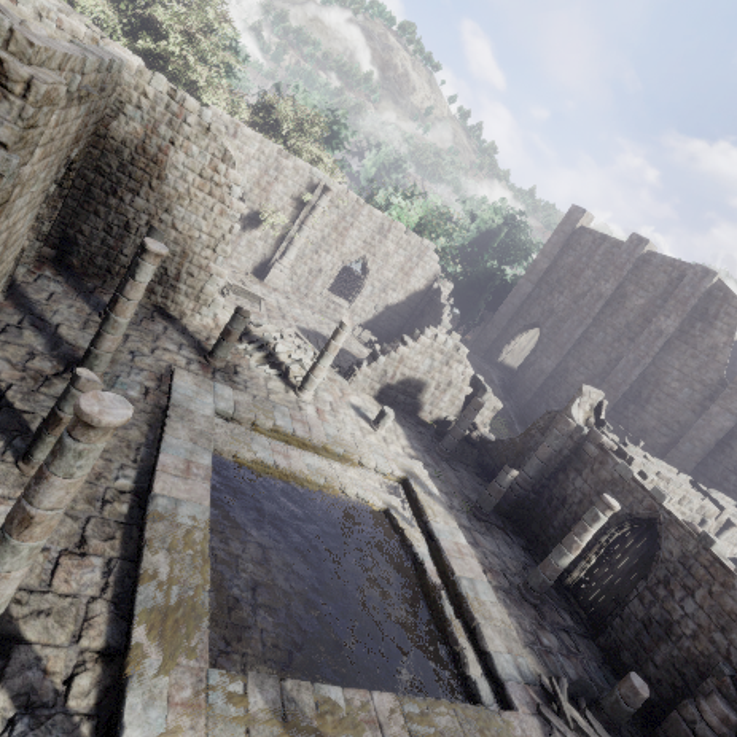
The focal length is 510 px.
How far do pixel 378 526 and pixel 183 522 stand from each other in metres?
6.53

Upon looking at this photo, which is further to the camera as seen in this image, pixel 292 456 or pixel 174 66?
pixel 174 66

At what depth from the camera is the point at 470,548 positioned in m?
16.0

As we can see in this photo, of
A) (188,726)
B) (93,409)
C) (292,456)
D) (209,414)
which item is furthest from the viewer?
(292,456)

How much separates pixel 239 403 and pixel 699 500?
17471mm

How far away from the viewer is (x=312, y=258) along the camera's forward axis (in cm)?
2927

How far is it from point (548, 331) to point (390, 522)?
2243 centimetres

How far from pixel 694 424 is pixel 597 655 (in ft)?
51.3

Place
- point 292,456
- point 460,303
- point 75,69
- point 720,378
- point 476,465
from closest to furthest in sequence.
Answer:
1. point 75,69
2. point 292,456
3. point 476,465
4. point 720,378
5. point 460,303

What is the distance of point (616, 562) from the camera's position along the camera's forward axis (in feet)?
56.9

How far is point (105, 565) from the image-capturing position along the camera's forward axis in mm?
9039

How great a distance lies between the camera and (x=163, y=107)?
1558 cm

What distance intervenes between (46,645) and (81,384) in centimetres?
395

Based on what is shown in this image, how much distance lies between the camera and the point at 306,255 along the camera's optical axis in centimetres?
2908

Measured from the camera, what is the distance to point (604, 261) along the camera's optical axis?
105 feet

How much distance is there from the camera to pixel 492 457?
22993mm

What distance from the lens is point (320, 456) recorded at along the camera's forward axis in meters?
16.5

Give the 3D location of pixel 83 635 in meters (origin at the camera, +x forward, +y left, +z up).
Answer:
(7.93, 4.19, -3.87)

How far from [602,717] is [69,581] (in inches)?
495

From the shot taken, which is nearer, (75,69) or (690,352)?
(75,69)

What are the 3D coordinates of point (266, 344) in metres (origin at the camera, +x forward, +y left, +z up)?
(20.04, 4.01, 1.03)

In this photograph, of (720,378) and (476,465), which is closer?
(476,465)

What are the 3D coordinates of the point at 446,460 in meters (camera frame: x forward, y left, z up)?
(22.03, -3.29, -3.77)
